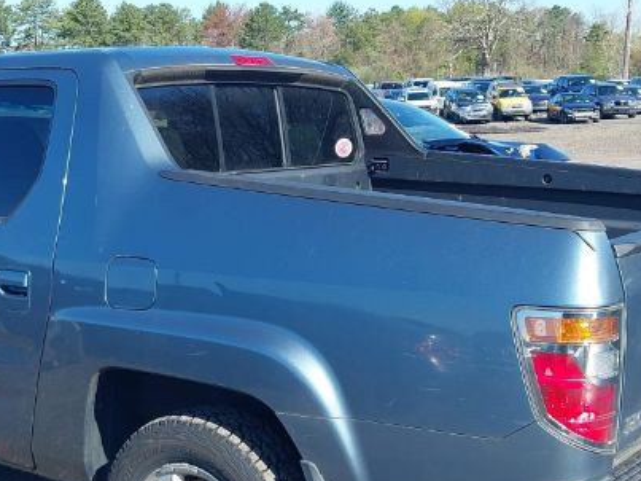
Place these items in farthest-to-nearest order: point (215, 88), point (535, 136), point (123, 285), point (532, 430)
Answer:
point (535, 136) → point (215, 88) → point (123, 285) → point (532, 430)

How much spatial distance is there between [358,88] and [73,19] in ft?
194

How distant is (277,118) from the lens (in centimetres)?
446

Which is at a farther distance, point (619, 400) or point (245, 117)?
point (245, 117)

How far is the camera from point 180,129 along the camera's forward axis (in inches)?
153

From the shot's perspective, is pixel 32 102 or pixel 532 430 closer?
pixel 532 430

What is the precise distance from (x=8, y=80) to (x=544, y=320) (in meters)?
2.24

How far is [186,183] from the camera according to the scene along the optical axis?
340 cm

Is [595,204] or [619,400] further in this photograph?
[595,204]

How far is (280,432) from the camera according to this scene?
332cm

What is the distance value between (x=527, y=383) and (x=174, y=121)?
5.51ft

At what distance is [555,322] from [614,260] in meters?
0.23

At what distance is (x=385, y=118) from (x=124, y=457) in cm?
227

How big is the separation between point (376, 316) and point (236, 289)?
0.45 metres

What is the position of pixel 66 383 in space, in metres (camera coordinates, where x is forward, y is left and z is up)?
(3.57, 0.85, -0.48)

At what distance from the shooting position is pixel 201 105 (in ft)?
13.3

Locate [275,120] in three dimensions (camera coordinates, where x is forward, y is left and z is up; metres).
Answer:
(4.44, 0.18, 0.48)

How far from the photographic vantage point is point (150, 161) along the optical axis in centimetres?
354

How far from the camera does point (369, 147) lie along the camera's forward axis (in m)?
5.15

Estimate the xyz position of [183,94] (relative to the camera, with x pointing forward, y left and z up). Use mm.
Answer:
(3982, 499, 526)

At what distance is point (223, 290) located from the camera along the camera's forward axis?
3200 mm

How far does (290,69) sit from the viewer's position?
4.52 metres

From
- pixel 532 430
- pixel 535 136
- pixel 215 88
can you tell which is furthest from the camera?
pixel 535 136
